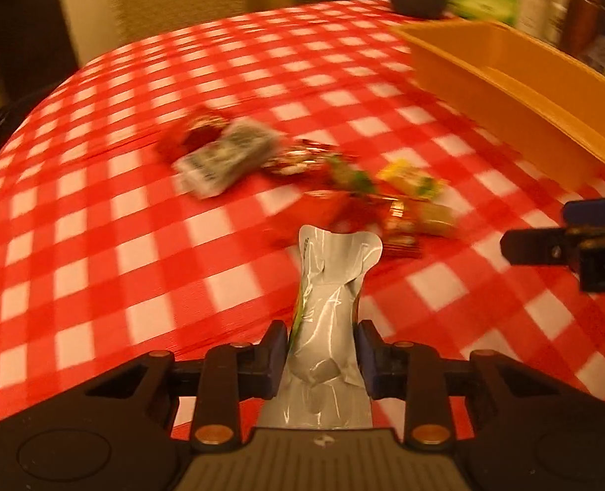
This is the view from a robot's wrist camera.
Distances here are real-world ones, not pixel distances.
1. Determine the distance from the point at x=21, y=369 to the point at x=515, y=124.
Around 420 millimetres
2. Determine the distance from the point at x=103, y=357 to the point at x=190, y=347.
Around 56 millimetres
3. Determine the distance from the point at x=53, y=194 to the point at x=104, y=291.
Around 139 millimetres
